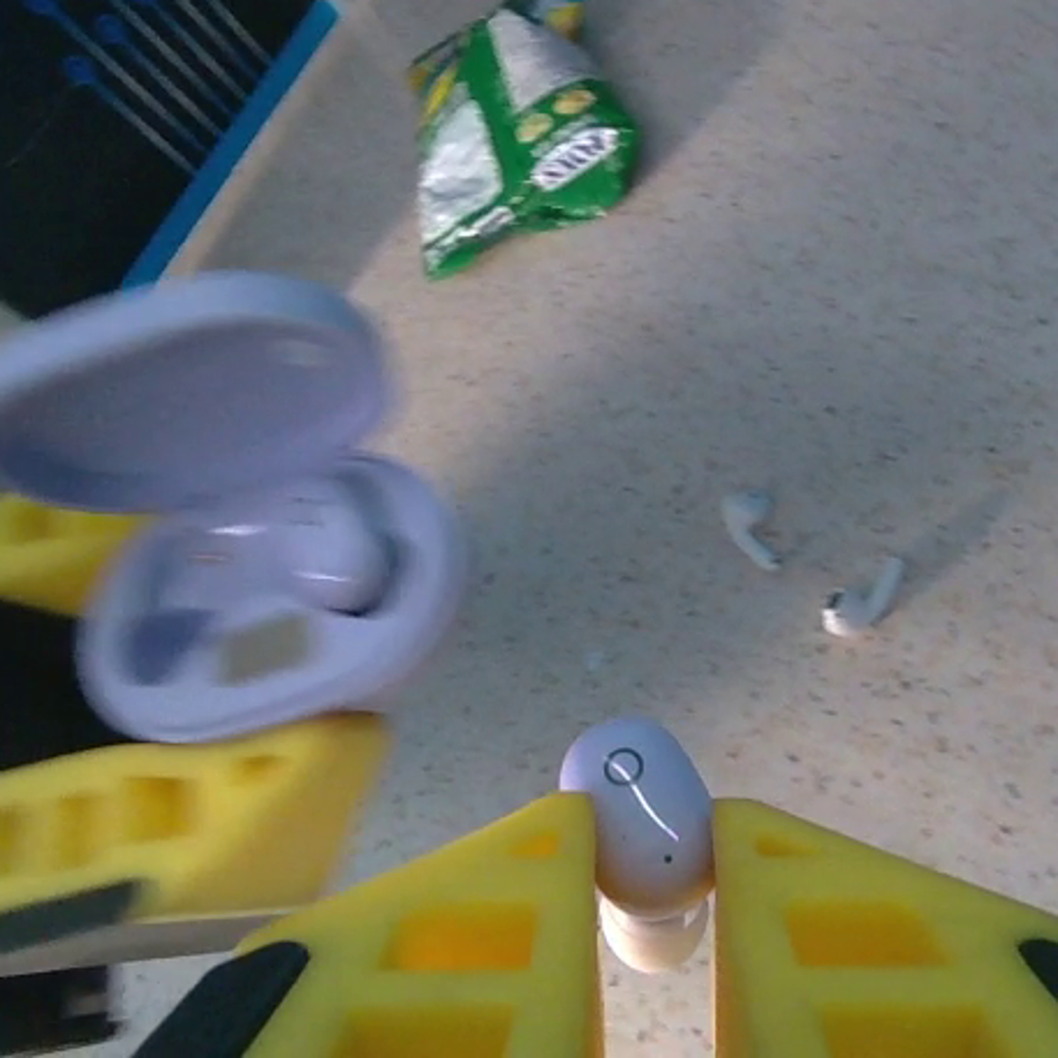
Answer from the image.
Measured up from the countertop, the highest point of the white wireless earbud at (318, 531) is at 7.4 inches.
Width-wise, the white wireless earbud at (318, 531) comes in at 0.5 inches.
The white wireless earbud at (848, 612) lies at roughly 11.0 inches from the camera.
